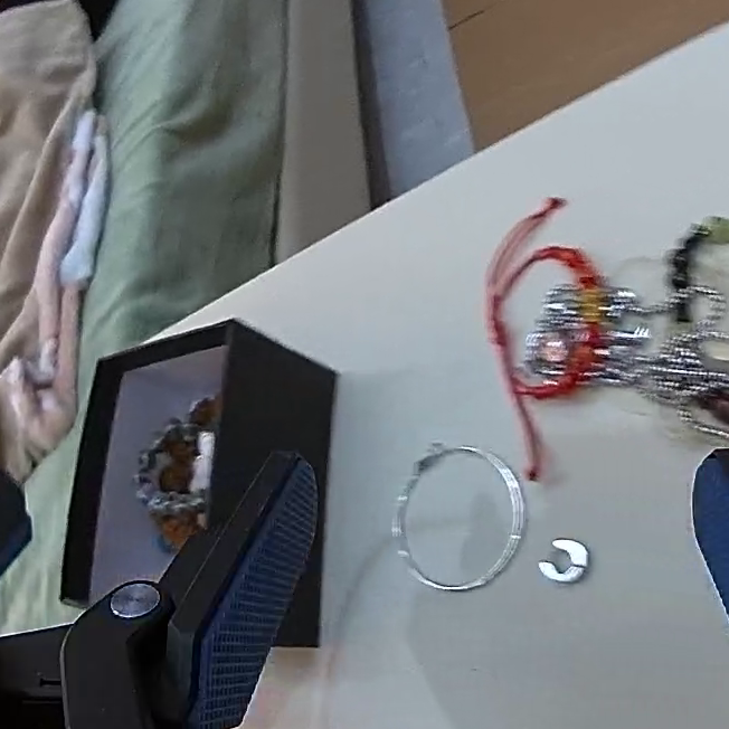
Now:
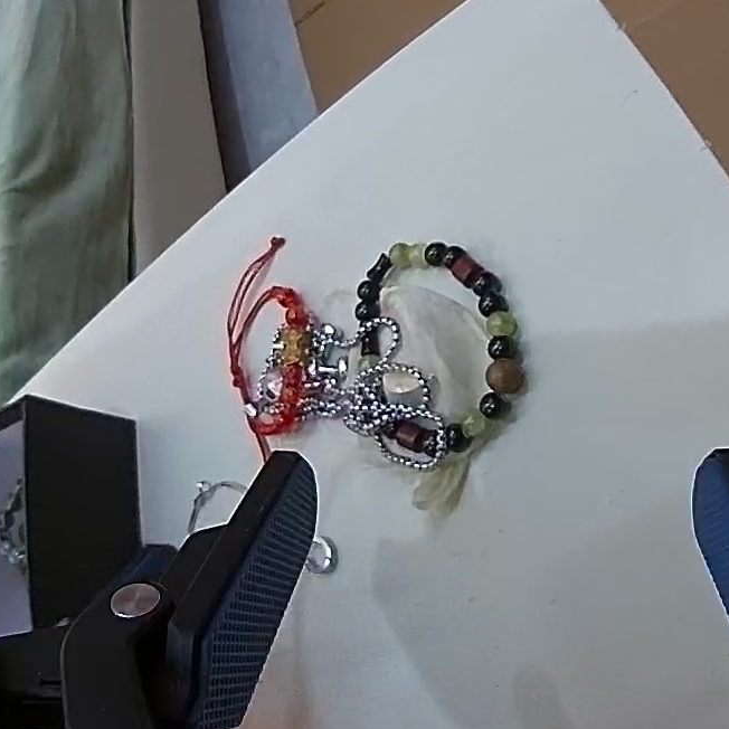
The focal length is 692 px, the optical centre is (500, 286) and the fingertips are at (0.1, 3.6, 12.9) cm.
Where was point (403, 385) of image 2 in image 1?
[725, 353]
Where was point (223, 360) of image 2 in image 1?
[478, 314]
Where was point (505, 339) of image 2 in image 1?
out of view
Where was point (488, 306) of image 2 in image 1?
out of view
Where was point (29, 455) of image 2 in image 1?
[229, 382]
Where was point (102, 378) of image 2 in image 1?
[292, 324]
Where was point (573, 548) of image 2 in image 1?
out of view
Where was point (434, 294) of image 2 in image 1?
out of view
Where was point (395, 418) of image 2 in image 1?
[714, 387]
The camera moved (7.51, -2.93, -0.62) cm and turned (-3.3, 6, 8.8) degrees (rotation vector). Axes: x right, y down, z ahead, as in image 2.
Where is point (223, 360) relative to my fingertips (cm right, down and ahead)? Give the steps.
In image 1: (478, 314)
Lens distortion: too large to triangulate
Estimated depth ≈ 26.0 cm
Right of the camera ≈ -11.1 cm
Down from the camera ≈ 2.9 cm
Offset = (right, down, depth) - fingertips = (-11.1, 2.9, 26.0) - (0.1, 3.6, 12.9) = (-11.2, -0.7, 13.1) cm
If I closed now, would that point be between the fingertips? no
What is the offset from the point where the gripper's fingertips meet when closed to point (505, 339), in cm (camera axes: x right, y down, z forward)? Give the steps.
In image 1: out of view, so can't triangulate
Estimated depth ≈ 19.5 cm
Right of the camera = (x - centre x) · depth / focal length = (505 - 500) · 19.5 / 692 = 0.1 cm
Down from the camera = (y - centre y) · depth / focal length = (339 - 286) · 19.5 / 692 = 1.5 cm
Offset = (right, down, depth) - fingertips = (0.1, 1.5, 19.5) - (0.1, 3.6, 12.9) = (0.0, -2.1, 6.6) cm
If I closed now, would that point be between the fingertips? no
